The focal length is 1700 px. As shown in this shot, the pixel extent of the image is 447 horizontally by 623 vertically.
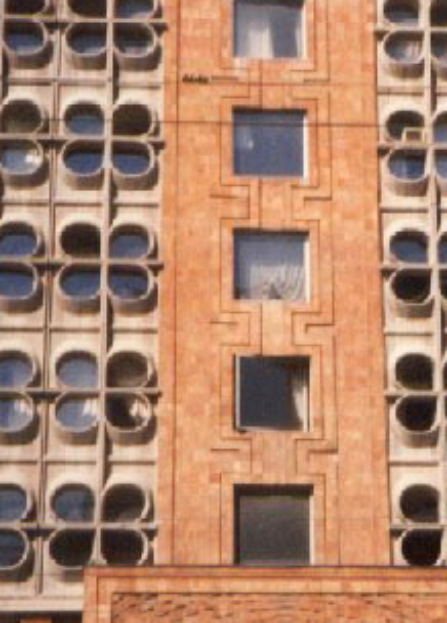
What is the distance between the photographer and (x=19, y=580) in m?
40.1

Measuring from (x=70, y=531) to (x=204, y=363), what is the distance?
519 centimetres

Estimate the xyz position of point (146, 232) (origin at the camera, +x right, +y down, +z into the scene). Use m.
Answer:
(-1.95, -2.01, 43.16)

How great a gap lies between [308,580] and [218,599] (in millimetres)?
2108

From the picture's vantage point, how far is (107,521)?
133 feet

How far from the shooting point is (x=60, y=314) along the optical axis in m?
42.5

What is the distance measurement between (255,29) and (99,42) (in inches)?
165

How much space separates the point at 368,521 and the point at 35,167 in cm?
1245

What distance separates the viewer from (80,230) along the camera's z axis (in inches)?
1703

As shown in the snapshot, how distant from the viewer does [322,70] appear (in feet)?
147

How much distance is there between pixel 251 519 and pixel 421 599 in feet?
15.4

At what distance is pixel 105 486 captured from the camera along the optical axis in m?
41.0

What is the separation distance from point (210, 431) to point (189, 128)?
8.14 m

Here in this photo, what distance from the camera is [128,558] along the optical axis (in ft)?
134

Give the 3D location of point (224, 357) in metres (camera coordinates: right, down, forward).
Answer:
(0.03, 1.14, 41.79)

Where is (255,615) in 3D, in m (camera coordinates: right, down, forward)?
(0.72, 6.87, 38.38)

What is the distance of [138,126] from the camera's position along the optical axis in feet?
145

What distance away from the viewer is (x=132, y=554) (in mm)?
40745
